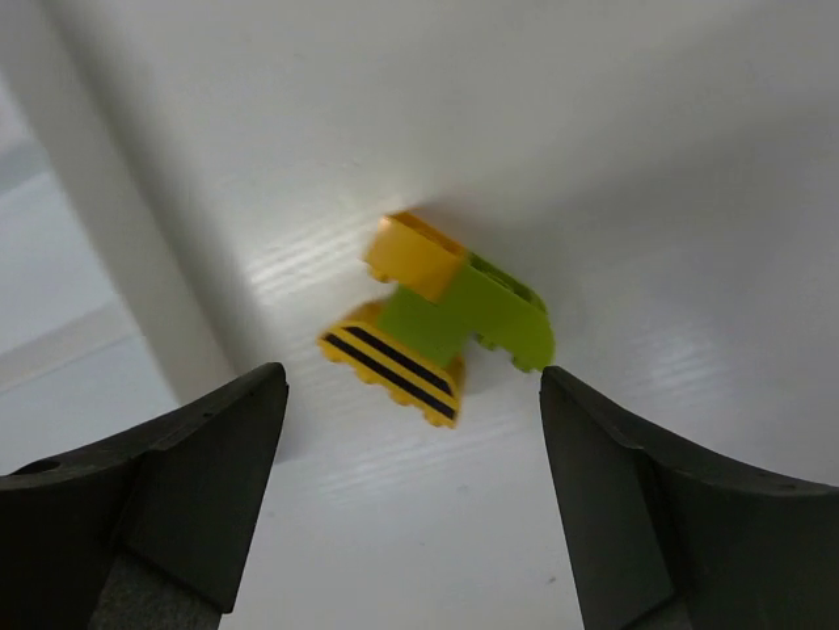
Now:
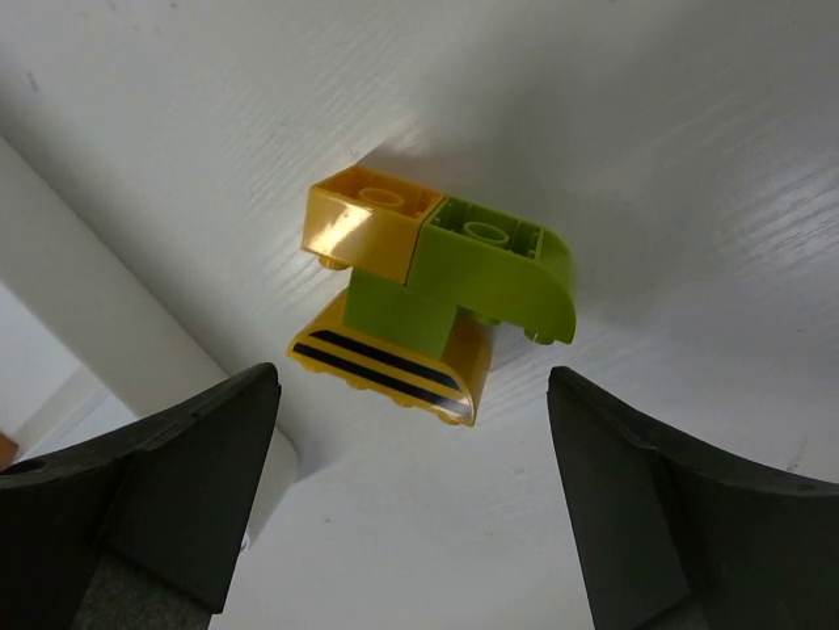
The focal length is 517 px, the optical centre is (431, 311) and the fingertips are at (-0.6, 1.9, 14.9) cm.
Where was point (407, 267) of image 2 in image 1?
[440, 291]
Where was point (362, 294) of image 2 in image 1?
[397, 305]
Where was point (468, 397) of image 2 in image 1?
[457, 403]
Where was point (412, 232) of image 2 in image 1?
[453, 267]
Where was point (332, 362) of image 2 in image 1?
[354, 355]
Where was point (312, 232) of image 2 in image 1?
[378, 248]
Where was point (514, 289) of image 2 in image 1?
[515, 324]
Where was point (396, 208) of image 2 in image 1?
[442, 247]
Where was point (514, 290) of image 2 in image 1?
[515, 325]
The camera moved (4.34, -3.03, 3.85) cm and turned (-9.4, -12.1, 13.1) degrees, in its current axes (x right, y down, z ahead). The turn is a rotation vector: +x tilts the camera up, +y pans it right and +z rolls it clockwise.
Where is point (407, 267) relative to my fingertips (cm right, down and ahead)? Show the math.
Match in image 1: (440, 291)
Lens distortion: small
Corrected for the turn = (440, 291) rotated by (9.4, 12.1, -13.1) degrees = (537, 189)
Shift in x = 537 - 407 = 130 px
Pixels from centre = 537 - 431 = 106 px
Depth = (focal length * move right - pixels from centre * move ahead) / shift = (517 * 4.34 - 106 * 3.85) / 130 = (2243.78 - 408.1) / 130 = 1835.68 / 130 = 14.1 cm
Right of the camera = (x - centre x) * depth / focal length = (407 - 431) * 14.1 / 517 = -0.7 cm
Down from the camera = (y - centre y) * depth / focal length = (267 - 311) * 14.1 / 517 = -1.2 cm
From the fingertips = (right, down, depth) - fingertips = (-0.7, -1.2, 14.1) - (-0.6, 1.9, 14.9) = (-0.1, -3.1, -0.8) cm
Between the fingers? no
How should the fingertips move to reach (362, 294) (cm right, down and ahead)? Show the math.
Match in image 1: (397, 305)
Lens distortion: small
Corrected for the turn = (397, 305) rotated by (9.4, 12.1, -13.1) degrees = (496, 215)
Shift in x = 496 - 362 = 134 px
Pixels from centre = 496 - 431 = 65 px
Depth = (focal length * move right - pixels from centre * move ahead) / shift = (517 * 4.34 - 65 * 3.85) / 134 = (2243.78 - 250.25) / 134 = 1993.53 / 134 = 14.9 cm
Right of the camera = (x - centre x) * depth / focal length = (362 - 431) * 14.9 / 517 = -2.0 cm
Down from the camera = (y - centre y) * depth / focal length = (294 - 311) * 14.9 / 517 = -0.5 cm
From the fingertips = (right, down, depth) - fingertips = (-2.0, -0.5, 14.9) - (-0.6, 1.9, 14.9) = (-1.4, -2.4, 0.0) cm
Between the fingers? no
